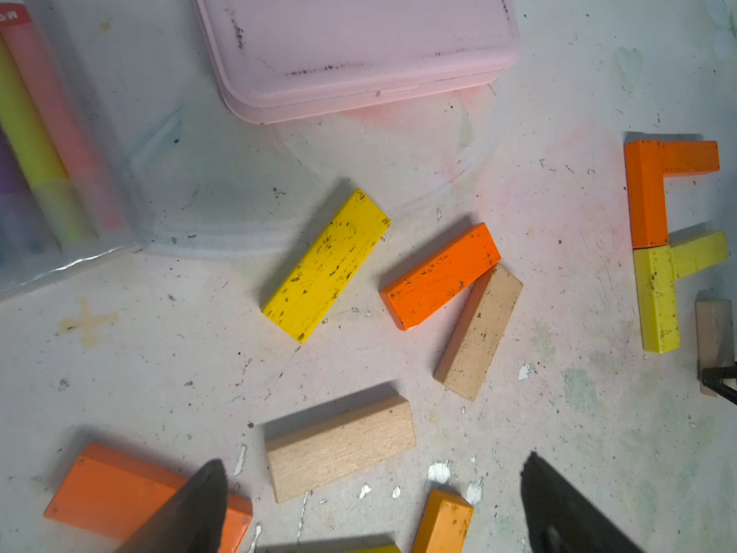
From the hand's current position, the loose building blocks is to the left.
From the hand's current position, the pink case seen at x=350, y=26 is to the left.
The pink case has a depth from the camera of 18.8 centimeters.
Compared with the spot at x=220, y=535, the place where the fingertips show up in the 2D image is higher.
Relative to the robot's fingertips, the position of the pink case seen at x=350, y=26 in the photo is higher.
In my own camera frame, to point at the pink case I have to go up.
